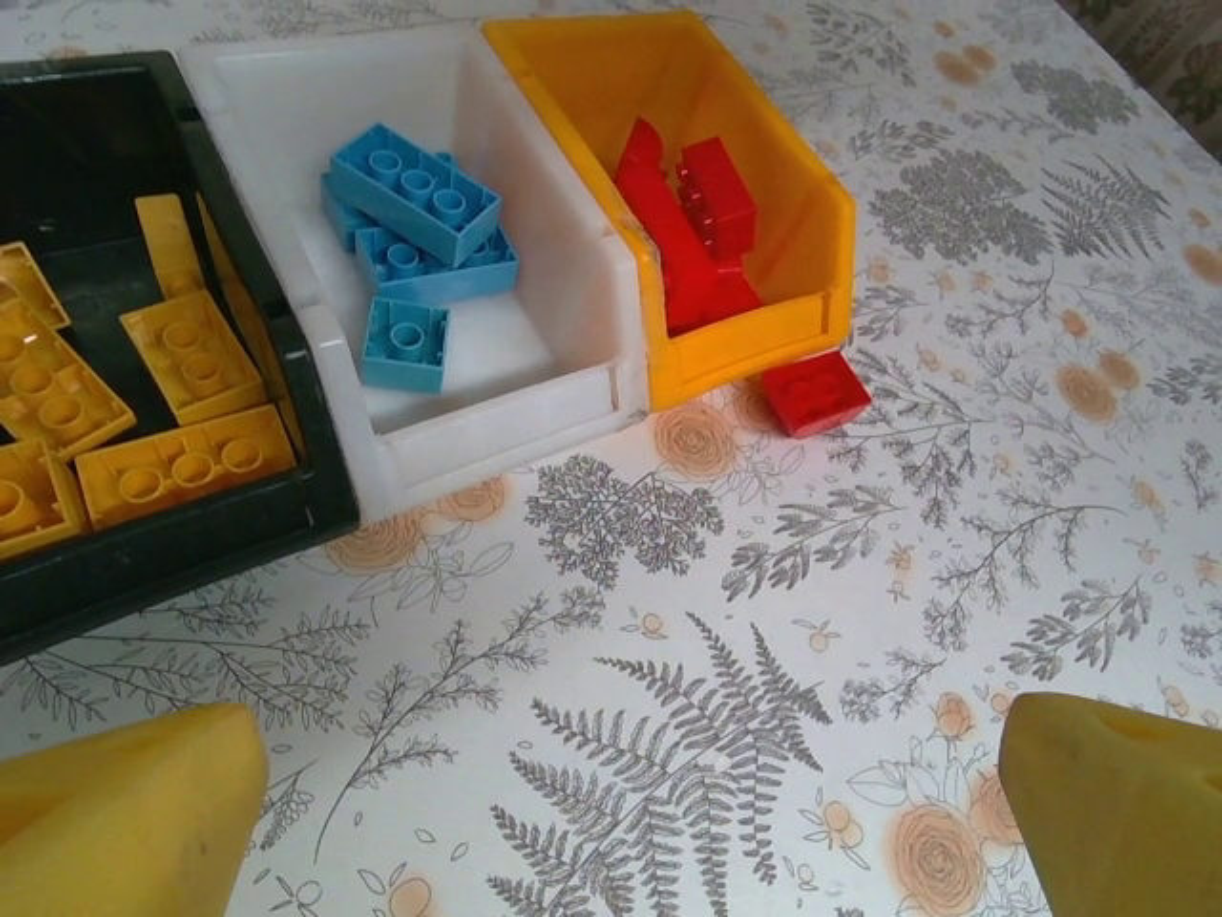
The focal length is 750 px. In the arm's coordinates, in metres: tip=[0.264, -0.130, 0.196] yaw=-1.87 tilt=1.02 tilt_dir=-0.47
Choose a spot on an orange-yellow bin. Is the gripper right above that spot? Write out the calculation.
Orange-yellow bin: at (596, 75)
Where the gripper would land: (484, 842)
Offset right in the image ~ 0.017 m
Offset up in the image ~ 0.324 m
Image right, in the arm's axes = (cos(yaw), sin(yaw)) = (cos(-1.87), sin(-1.87)) = (-0.295, -0.956)
Image up, in the arm's axes = (-sin(yaw), cos(yaw)) = (0.956, -0.295)
Move = offset right * image right + offset up * image up = 0.017 * (-0.295, -0.956) + 0.324 * (0.956, -0.295) = (0.305, -0.112) m
Target = tip + move = (0.264, -0.130) + (0.305, -0.112) = (0.569, -0.242) m
Distance to move = sqrt(0.305**2 + (-0.112)**2) = 0.325 m
Lined up (within 0.02 m)? 0.325 >= 0.02, so no
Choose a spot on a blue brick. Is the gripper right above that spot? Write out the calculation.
Blue brick: at (447, 218)
Where the gripper would land: (484, 842)
Offset right in the image ~ -0.041 m
Offset up in the image ~ 0.224 m
Image right, in the arm's axes = (cos(yaw), sin(yaw)) = (cos(-1.87), sin(-1.87)) = (-0.295, -0.956)
Image up, in the arm's axes = (-sin(yaw), cos(yaw)) = (0.956, -0.295)
Move = offset right * image right + offset up * image up = -0.041 * (-0.295, -0.956) + 0.224 * (0.956, -0.295) = (0.226, -0.027) m
Target = tip + move = (0.264, -0.130) + (0.226, -0.027) = (0.490, -0.157) m
Distance to move = sqrt(0.226**2 + (-0.027)**2) = 0.228 m
Lined up (within 0.02 m)? 0.228 >= 0.02, so no
